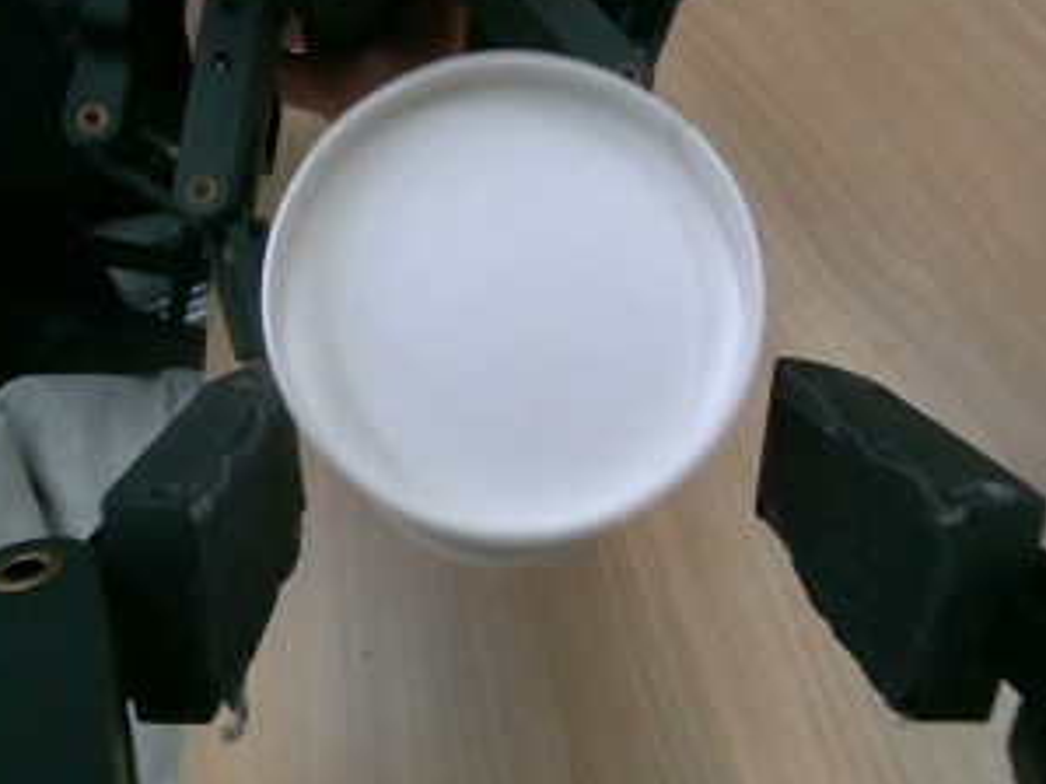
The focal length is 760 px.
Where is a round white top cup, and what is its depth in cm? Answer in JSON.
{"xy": [516, 306], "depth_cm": 8.4}
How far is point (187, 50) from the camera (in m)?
0.151
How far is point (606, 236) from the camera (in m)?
0.085
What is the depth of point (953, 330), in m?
0.217
